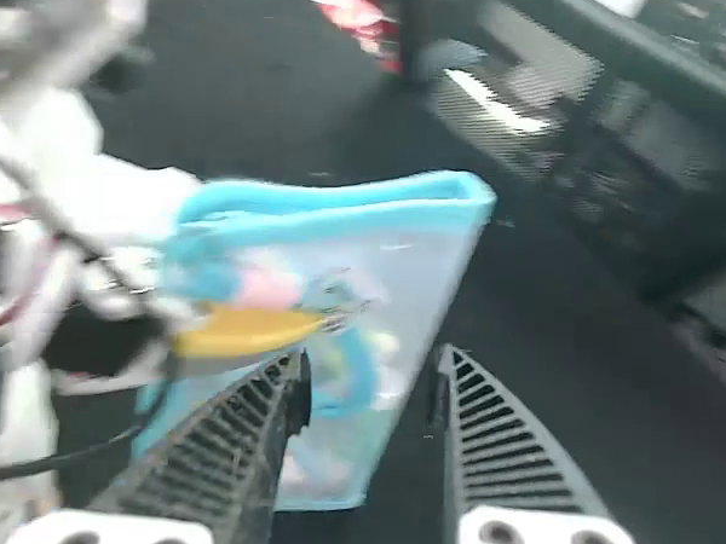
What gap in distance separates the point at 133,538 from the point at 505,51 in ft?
1.919

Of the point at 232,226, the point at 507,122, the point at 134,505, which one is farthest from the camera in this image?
the point at 507,122

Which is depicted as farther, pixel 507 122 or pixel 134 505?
pixel 507 122

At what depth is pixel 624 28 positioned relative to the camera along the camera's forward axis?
447 millimetres

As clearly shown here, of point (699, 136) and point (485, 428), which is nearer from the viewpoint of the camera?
point (485, 428)

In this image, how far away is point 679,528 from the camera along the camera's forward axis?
1.193 ft

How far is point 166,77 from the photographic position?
0.528 m

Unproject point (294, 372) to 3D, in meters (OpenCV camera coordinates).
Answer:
(-0.016, 0.023, 0.126)

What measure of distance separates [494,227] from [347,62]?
0.266 m

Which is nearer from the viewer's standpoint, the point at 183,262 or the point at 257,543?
the point at 257,543

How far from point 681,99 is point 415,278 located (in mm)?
390

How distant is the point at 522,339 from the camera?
0.430 m

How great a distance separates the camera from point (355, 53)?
0.631 meters

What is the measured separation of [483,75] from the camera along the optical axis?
0.603m

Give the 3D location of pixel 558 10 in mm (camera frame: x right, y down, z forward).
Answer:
(170, -228, 482)

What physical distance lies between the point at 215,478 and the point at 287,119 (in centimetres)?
48.0

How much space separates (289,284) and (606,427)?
12.48 inches

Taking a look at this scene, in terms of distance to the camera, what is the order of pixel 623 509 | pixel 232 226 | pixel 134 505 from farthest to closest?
pixel 623 509, pixel 232 226, pixel 134 505

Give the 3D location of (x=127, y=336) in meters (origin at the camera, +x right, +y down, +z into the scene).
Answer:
(-0.070, 0.019, 0.162)

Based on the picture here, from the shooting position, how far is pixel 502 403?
109 millimetres

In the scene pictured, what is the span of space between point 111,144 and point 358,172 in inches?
8.36

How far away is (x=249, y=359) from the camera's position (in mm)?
185

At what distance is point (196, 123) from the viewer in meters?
0.497
